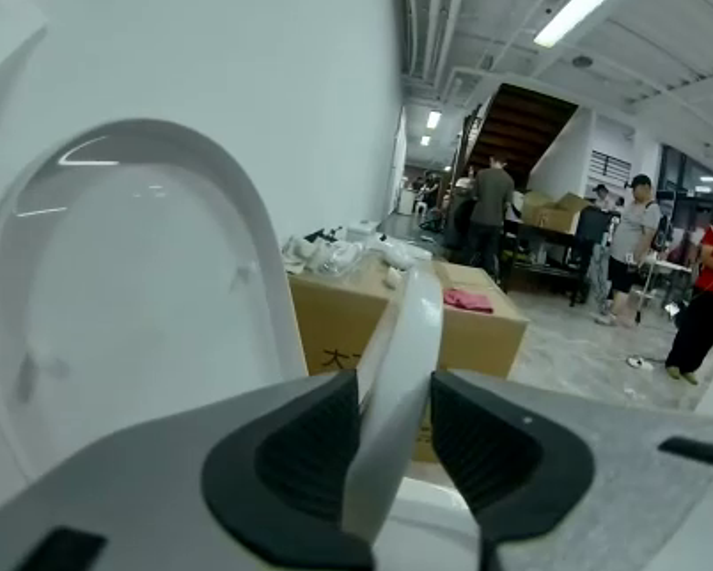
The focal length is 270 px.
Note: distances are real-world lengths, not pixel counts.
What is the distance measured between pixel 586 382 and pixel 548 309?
1348mm

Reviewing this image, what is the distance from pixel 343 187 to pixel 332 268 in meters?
0.818

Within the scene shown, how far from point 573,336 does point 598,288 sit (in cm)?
137.4

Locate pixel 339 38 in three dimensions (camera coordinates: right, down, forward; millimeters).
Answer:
(-100, -974, 803)

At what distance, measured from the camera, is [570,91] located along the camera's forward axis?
7.411 ft

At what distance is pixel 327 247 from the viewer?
3.196ft

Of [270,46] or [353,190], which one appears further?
[353,190]

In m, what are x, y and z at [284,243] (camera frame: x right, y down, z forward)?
(-0.250, -0.140, 0.913)

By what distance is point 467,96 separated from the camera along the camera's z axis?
3.135m

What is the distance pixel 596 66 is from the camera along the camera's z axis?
165.2 cm

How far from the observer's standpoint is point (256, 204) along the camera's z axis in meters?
0.340

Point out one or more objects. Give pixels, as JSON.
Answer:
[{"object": "white toilet seat", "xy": [410, 318]}, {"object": "lid", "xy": [130, 311]}]

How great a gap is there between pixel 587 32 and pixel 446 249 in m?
2.928

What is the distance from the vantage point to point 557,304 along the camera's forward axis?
2.706 meters

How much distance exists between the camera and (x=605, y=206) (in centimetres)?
281.2

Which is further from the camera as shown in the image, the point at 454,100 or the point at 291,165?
the point at 454,100

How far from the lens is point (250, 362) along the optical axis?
40.0 centimetres

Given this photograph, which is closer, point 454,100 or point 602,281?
point 602,281
